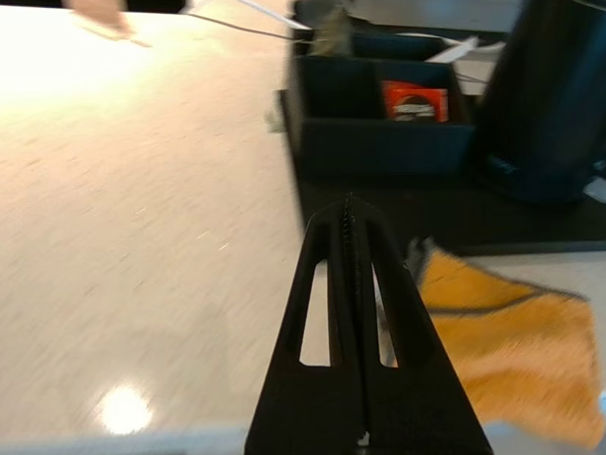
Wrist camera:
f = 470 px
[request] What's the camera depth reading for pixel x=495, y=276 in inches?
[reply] 13.8
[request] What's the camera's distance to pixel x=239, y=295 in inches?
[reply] 13.2
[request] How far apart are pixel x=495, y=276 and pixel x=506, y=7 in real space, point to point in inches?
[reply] 17.7
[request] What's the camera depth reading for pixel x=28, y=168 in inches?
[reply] 16.1
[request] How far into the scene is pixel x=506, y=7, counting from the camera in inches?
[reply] 24.7
